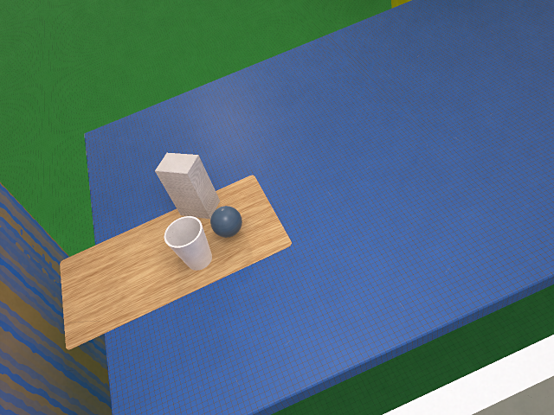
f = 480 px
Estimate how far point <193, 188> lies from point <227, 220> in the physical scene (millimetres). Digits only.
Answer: 86
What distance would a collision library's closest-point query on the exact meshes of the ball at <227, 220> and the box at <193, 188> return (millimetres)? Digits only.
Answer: 29
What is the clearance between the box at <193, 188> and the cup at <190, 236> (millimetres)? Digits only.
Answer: 59
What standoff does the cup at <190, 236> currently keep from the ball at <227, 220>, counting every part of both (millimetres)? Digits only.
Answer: 21
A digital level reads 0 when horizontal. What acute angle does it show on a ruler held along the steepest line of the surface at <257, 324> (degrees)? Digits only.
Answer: 0
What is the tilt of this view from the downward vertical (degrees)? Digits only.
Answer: 44
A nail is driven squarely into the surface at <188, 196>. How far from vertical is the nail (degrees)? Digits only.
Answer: 90
